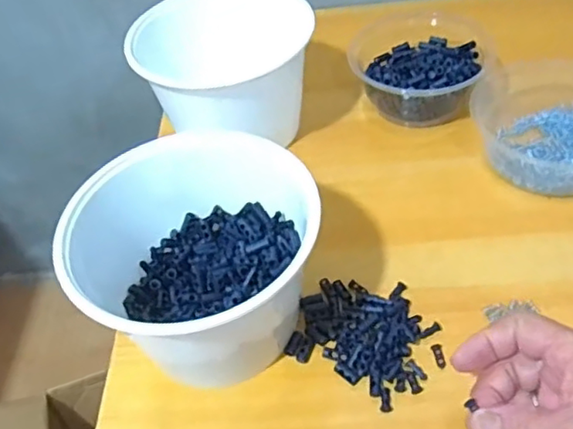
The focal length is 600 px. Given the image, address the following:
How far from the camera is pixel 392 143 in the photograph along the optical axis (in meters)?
0.595

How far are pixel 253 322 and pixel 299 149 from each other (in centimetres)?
24.2

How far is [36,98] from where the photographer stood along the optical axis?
34.46 inches

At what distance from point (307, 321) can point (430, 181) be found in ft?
0.614

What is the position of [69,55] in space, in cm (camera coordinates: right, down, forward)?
(-29.7, -21.6, 82.4)

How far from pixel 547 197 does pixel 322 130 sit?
0.220 metres

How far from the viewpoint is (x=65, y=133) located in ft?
3.021

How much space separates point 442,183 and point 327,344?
198mm

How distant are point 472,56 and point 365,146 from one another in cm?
13.9

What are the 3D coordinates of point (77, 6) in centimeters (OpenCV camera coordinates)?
(-26.8, -26.7, 77.5)

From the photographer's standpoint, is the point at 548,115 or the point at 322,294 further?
the point at 548,115

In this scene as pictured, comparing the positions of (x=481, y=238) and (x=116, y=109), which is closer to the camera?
(x=481, y=238)

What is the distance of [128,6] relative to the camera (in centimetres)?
77.1

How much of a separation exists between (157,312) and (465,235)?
255mm

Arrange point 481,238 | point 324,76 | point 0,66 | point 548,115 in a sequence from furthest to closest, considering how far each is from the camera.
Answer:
point 0,66 > point 324,76 > point 548,115 > point 481,238

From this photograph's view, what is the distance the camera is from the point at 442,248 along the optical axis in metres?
0.491

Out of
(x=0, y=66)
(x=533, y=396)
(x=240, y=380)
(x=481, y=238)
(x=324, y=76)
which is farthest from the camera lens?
(x=0, y=66)

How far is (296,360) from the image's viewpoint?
0.435m

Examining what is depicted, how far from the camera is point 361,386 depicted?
41.7cm

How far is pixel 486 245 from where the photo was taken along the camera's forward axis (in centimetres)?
48.8

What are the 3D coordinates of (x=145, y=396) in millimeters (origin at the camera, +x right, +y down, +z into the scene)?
(-100, 129, 427)

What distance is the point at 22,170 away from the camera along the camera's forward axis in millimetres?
973

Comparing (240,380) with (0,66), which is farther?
(0,66)
